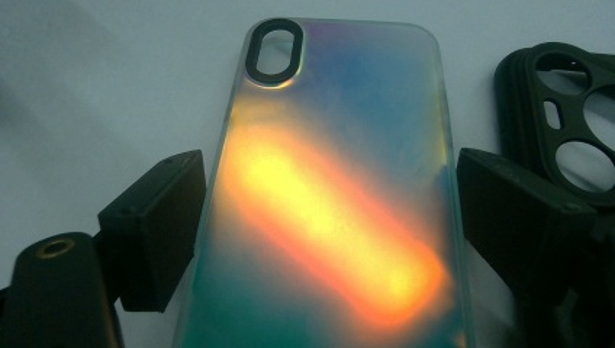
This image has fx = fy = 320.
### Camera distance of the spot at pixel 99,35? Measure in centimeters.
14 cm

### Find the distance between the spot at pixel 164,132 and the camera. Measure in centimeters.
11 cm

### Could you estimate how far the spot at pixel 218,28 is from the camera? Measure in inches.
5 in

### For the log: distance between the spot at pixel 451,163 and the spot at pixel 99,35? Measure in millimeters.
151 mm

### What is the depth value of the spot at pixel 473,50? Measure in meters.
0.13 m

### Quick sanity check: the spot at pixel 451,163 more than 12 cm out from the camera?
No

